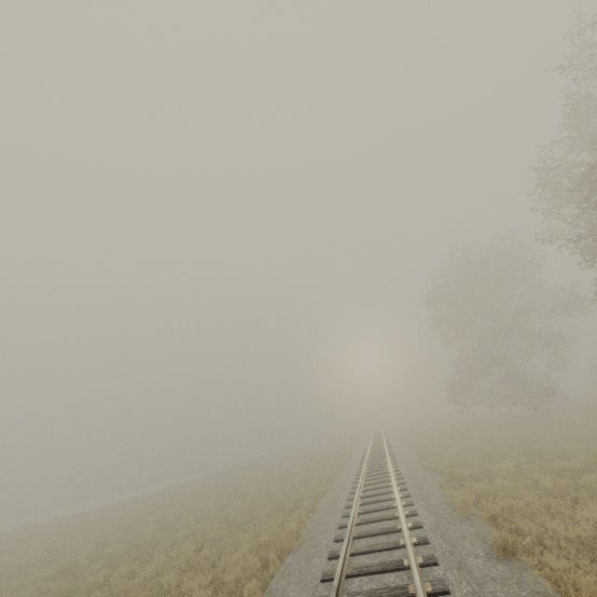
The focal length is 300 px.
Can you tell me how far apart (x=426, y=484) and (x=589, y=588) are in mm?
8862

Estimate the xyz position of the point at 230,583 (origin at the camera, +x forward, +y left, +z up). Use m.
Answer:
(8.28, 1.88, -7.91)

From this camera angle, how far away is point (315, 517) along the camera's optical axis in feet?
38.7

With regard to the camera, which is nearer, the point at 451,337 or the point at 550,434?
the point at 550,434

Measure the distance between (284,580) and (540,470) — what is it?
1059cm

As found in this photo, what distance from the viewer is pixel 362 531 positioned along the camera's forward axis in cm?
862

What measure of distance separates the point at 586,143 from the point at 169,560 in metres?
25.9

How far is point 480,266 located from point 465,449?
18.1 metres

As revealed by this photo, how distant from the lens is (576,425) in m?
18.2

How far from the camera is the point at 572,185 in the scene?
11273 mm

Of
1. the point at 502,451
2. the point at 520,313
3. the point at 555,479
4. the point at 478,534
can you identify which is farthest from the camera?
the point at 520,313

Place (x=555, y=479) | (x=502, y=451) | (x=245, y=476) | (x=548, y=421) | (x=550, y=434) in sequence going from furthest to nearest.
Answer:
(x=245, y=476) > (x=548, y=421) > (x=550, y=434) > (x=502, y=451) > (x=555, y=479)

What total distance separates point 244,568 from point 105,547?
39.4ft

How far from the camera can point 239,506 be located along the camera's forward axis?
17.5 meters

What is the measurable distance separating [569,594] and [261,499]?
53.0 ft

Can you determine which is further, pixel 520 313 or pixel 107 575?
pixel 520 313

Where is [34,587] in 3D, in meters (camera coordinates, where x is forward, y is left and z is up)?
(11.25, 9.97, -10.88)

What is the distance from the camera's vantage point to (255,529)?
11750 mm

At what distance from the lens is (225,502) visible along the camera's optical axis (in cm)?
1934

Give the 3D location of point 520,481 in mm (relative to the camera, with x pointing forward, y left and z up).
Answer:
(10594, -7863, -6505)

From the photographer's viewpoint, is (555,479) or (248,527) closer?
(555,479)
